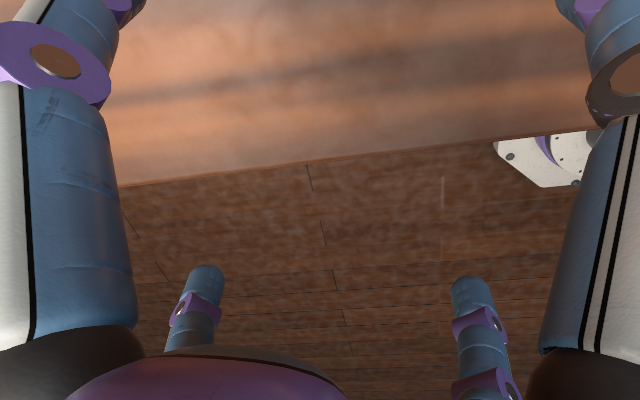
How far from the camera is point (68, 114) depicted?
6.8cm

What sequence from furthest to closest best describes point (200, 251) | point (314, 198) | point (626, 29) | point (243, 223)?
point (200, 251)
point (243, 223)
point (314, 198)
point (626, 29)

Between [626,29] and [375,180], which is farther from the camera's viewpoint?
[375,180]

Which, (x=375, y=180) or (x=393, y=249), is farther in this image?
(x=393, y=249)

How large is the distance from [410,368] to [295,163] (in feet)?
6.706

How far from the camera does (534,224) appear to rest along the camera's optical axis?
1.321m

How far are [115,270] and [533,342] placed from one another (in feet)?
7.030

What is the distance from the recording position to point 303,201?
4.339 ft

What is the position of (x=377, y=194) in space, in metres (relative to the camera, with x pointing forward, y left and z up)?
(1.281, -0.202, 0.019)

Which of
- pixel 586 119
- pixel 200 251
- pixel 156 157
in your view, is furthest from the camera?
pixel 200 251

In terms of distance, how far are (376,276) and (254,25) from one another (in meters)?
1.428

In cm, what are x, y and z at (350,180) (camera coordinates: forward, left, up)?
(125.2, -10.5, 6.7)

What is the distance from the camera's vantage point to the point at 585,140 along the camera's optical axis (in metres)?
0.954

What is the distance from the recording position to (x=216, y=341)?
1965 millimetres

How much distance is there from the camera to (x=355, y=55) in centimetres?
22.8

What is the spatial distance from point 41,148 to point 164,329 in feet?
6.990

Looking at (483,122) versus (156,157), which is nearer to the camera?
(483,122)

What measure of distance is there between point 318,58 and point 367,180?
3.378ft

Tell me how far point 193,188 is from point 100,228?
132.5cm

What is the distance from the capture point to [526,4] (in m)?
0.205

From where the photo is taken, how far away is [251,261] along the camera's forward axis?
1.544m

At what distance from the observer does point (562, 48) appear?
21.8cm

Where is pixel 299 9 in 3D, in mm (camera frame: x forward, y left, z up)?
(214, 12, 112)
